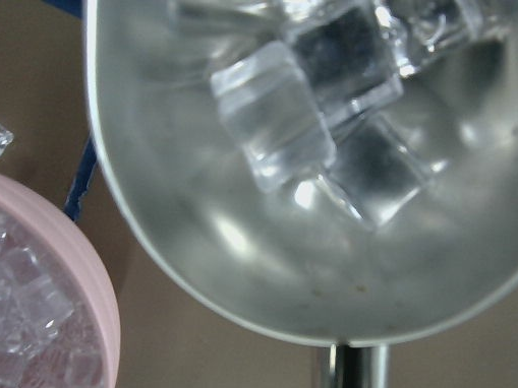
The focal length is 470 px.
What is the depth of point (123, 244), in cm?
30.1
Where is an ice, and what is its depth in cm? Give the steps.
Location: (269, 112)
Opposite edges: (243, 59), (300, 172)
Apparent size = sqrt((300 - 243)^2 + (172 - 59)^2) = 127 px
True size ≈ 3.8 cm
Depth = focal length * true size / apparent size = 470 * 3.8 / 127 = 14.1 cm
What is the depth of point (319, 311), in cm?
11.6
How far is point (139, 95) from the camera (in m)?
0.135
